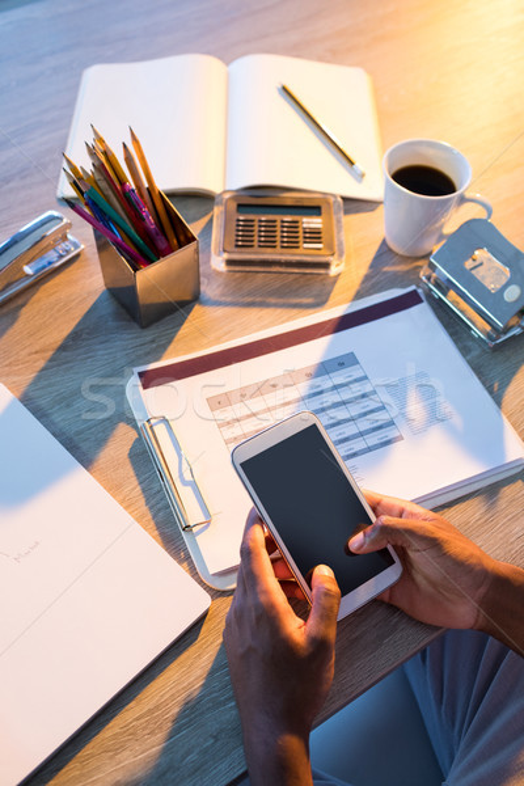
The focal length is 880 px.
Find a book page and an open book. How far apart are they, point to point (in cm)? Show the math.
Book page: pixel (157, 118), depth ≈ 88.3 cm
Open book: pixel (233, 122), depth ≈ 89.9 cm
Gap across the image ≈ 7.5 cm
Depth gap = 89.9 − 88.3 = 1.6 cm
Distance = √(gap across the image² + depth gap²) = √(7.5² + 1.6²) = 7.7 cm
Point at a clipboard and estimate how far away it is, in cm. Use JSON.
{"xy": [176, 482], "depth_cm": 72.6}
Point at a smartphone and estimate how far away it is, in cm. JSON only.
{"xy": [313, 508], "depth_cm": 67.6}
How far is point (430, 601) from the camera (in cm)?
68.6
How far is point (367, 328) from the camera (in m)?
0.809
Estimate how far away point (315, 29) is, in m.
0.983
